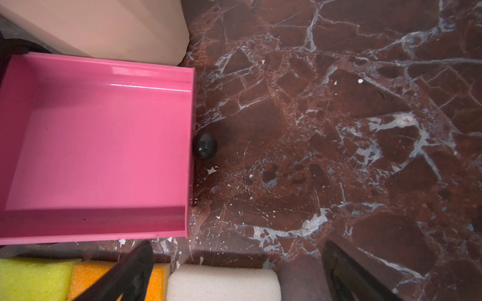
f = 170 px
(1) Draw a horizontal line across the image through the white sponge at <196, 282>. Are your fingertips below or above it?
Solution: above
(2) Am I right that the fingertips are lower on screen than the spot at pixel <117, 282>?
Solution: no
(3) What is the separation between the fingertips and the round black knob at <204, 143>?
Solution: 11.3 cm
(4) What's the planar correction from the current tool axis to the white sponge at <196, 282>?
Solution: 4.0 cm left and 9.7 cm down
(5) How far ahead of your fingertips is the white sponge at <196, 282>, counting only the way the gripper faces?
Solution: 3.4 cm
